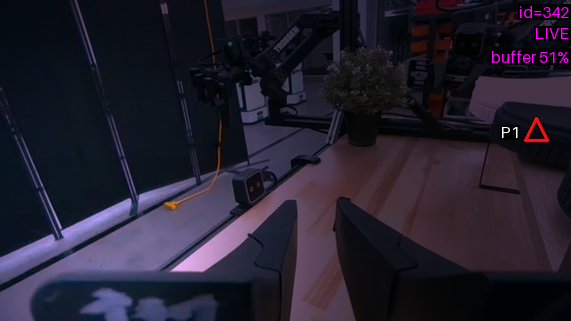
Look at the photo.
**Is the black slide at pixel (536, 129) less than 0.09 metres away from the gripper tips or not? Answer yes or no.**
No

